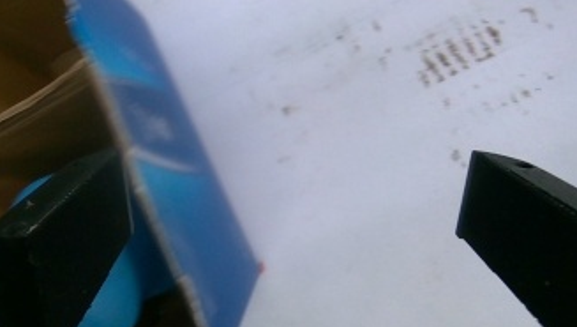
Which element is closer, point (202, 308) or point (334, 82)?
point (202, 308)

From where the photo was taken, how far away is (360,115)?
323mm

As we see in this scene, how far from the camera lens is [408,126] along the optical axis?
1.062ft

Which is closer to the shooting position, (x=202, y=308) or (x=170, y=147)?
(x=202, y=308)

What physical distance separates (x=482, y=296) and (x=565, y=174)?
0.388 ft

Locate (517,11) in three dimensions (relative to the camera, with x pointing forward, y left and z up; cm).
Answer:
(32.2, -18.5, 12.3)

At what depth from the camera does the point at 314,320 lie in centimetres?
32.6

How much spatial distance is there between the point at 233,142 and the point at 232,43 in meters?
0.09

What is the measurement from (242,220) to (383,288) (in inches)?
5.11

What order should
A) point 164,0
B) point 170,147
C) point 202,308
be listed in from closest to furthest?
point 202,308 → point 170,147 → point 164,0

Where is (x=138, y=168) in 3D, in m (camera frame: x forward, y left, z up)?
(0.163, 0.066, -0.002)

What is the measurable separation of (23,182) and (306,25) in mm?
241

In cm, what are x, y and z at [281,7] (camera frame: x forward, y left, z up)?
(32.1, 0.6, 13.2)

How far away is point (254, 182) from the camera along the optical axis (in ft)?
1.06

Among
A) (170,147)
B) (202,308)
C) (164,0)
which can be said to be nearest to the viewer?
(202,308)

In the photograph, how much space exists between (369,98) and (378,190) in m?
0.08

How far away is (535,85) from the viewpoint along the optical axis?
12.74 inches

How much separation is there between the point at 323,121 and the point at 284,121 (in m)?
0.03

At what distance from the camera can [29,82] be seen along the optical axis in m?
0.28

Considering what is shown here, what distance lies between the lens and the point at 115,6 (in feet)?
0.79

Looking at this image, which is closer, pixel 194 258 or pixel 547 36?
pixel 194 258

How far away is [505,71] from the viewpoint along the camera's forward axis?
0.32 m

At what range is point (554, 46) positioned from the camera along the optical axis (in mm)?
323
